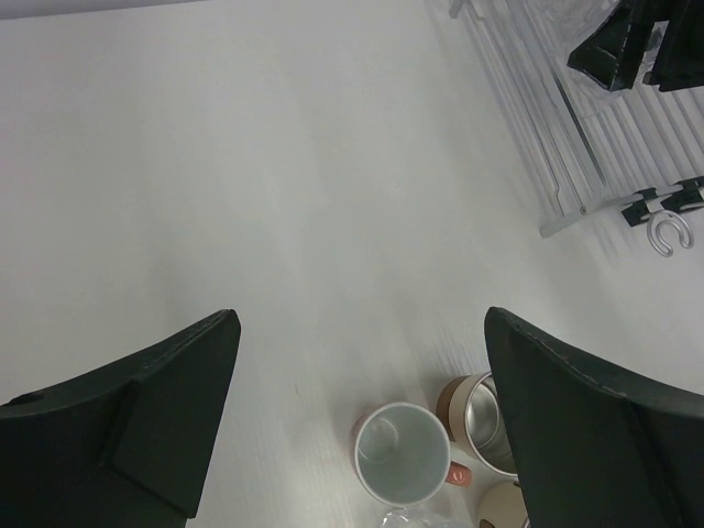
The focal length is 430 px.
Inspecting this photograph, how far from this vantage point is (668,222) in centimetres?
40.8

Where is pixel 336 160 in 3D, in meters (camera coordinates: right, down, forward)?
(-0.022, -0.107, 0.441)

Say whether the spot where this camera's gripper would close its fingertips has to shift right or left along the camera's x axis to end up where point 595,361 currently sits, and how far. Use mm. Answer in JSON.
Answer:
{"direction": "right", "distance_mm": 52}

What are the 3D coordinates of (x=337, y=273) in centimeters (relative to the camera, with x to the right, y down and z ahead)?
(-2.0, 0.8, 40.9)

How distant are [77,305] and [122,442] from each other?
345 mm

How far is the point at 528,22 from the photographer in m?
0.538

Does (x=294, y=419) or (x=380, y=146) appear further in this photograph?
(x=380, y=146)

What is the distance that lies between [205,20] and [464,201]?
34.1 centimetres

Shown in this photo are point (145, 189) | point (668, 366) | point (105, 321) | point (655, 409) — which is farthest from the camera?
point (668, 366)

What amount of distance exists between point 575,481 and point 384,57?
0.488 meters

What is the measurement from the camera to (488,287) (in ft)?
1.419

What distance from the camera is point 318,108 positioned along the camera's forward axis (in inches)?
17.88

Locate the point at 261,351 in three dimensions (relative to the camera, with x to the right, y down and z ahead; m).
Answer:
(-0.085, 0.076, 0.378)

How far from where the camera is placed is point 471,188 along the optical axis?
460 millimetres

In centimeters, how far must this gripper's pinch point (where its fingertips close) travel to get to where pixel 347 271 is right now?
26.3

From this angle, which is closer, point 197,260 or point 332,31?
point 197,260

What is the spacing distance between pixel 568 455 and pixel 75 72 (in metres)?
0.515

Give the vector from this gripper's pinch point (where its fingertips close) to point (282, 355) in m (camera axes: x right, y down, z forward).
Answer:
(-0.068, 0.062, 0.231)

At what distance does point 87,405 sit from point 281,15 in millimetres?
509

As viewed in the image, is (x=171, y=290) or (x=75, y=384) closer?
(x=75, y=384)

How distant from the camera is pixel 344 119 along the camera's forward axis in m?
0.456

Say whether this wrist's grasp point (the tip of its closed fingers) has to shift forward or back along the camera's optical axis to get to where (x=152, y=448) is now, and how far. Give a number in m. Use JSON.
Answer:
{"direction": "back", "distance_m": 0.059}

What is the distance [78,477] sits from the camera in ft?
0.221

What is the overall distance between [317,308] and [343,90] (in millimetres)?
240

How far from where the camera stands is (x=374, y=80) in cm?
47.6

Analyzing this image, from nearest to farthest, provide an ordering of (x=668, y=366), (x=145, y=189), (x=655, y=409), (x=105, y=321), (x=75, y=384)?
1. (x=655, y=409)
2. (x=75, y=384)
3. (x=105, y=321)
4. (x=145, y=189)
5. (x=668, y=366)

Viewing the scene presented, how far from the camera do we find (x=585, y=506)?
8.3 cm
